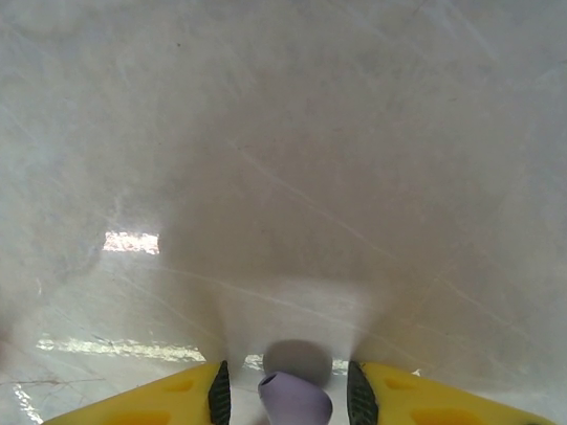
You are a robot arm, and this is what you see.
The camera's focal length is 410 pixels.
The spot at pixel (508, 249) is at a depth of 0.072m.
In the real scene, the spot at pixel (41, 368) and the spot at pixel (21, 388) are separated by 0.012m, point to point.
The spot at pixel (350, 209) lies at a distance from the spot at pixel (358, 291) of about 0.018m.
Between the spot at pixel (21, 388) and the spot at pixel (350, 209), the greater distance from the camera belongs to the spot at pixel (21, 388).
